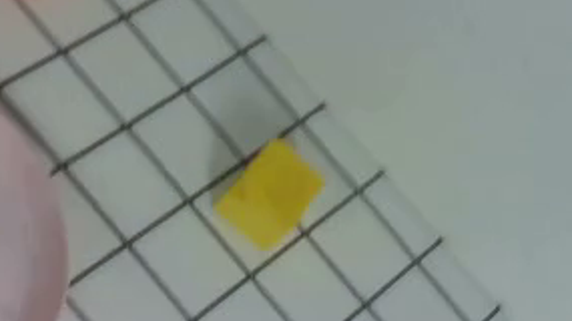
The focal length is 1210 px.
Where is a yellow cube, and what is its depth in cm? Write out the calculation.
Position in the image: (273, 193)
Opposite edges: (241, 233), (302, 159)
Size in pixels = sqrt((302 - 241)^2 + (233 - 159)^2) = 96 px
Real size: about 4.9 cm
Distance from the camera = focal length * real size / size in pixels = 1210 * 4.9 / 96 = 61.8 cm
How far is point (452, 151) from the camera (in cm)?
61.8
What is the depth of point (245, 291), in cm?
60.0
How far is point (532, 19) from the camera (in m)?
0.535
